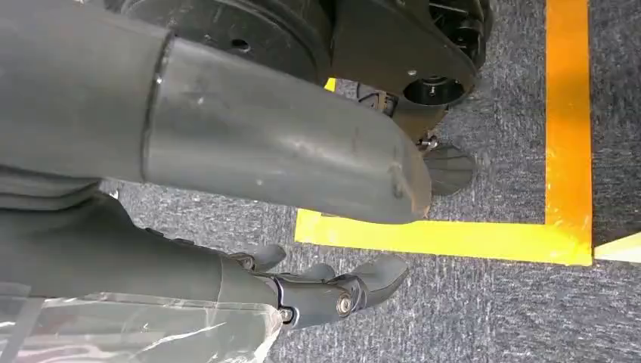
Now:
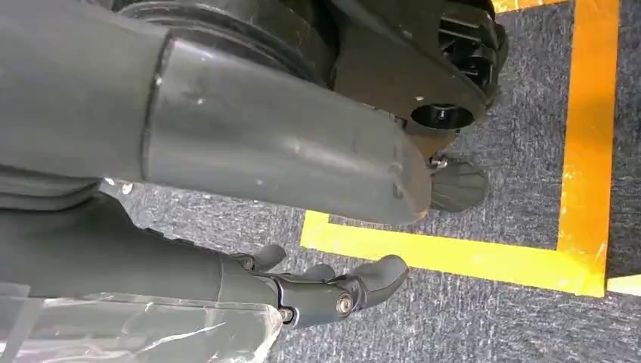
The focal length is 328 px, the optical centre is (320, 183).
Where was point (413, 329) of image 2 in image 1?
[412, 313]
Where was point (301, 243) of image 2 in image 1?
[296, 238]
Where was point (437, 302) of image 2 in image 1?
[434, 285]
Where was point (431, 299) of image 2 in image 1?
[428, 282]
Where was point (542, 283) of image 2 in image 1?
[533, 257]
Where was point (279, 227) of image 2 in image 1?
[272, 224]
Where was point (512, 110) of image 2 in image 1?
[494, 92]
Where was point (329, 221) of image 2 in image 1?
[322, 214]
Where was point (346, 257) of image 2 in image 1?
[341, 248]
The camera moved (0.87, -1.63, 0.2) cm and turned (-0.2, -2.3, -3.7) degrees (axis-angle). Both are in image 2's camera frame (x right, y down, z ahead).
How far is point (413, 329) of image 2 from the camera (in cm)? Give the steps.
Match in image 1: (412, 313)
Lens distortion: small
Corrected for the turn = (412, 313) rotated by (0.2, 2.3, 3.7) degrees = (418, 319)
Shift in y = 319 - 329 = -10 px
Pixels from centre = 319 - 183 = 136 px
Depth = (focal length * move down - pixels from centre * move ahead) / shift = (328 * (-1.63) - 136 * 0.2) / (-10) = (-534.64 - 27.2) / (-10) = -561.84 / (-10) = 56.2 cm
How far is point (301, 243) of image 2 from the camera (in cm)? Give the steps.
Match in image 1: (296, 238)
Lens distortion: small
Corrected for the turn = (296, 238) rotated by (0.2, 2.3, 3.7) degrees = (306, 235)
Shift in y = 235 - 243 = -8 px, too small to triangulate
Depth: about 71.0 cm
